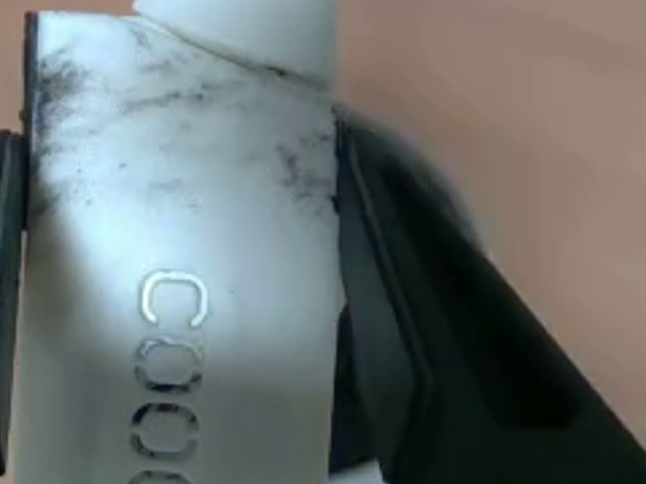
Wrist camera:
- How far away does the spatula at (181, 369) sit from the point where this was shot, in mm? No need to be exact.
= 130
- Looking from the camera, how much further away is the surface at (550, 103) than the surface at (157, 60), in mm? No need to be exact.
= 436
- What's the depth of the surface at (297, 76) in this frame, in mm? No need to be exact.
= 145
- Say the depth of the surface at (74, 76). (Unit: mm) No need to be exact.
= 139
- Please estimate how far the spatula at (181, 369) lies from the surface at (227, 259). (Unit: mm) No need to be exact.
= 18
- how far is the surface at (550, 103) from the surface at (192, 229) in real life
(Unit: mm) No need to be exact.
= 475
